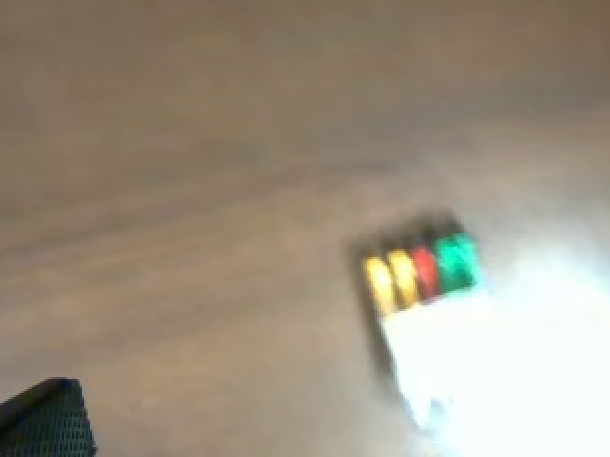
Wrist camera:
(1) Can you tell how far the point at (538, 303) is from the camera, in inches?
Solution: 16 in.
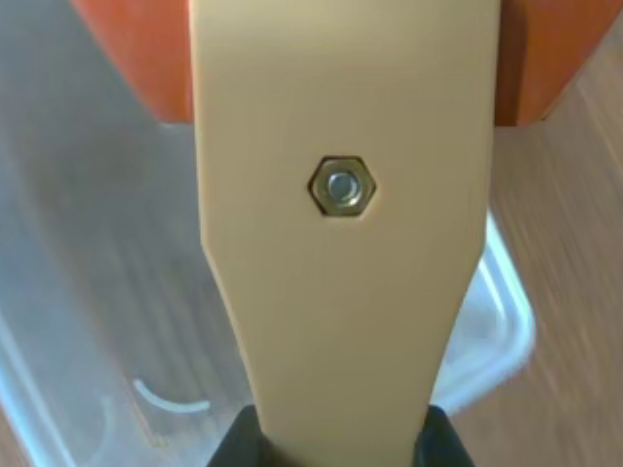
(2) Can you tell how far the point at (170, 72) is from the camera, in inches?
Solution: 3 in.
